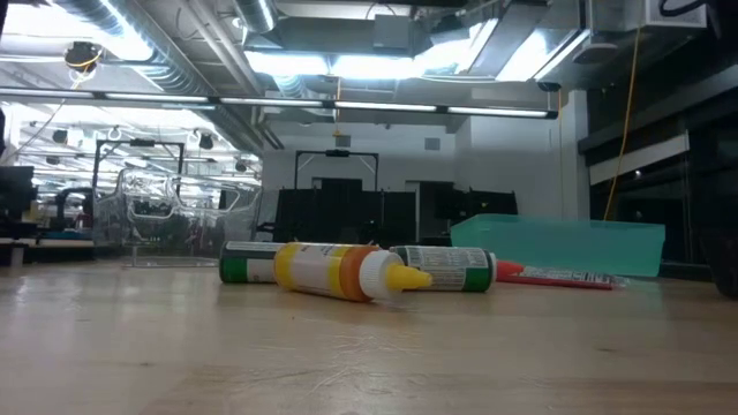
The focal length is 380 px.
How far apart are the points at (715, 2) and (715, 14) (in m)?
0.014
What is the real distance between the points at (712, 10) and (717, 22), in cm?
1.0
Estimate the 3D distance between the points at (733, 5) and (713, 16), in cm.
2.0
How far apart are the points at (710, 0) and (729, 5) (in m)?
0.013
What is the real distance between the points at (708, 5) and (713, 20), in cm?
1.2
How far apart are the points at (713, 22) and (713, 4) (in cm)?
2.0
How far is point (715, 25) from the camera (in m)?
0.295
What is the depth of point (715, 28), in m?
0.296
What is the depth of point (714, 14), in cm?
29.2
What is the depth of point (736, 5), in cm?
27.2
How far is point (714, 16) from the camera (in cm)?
29.3
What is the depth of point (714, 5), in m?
0.282
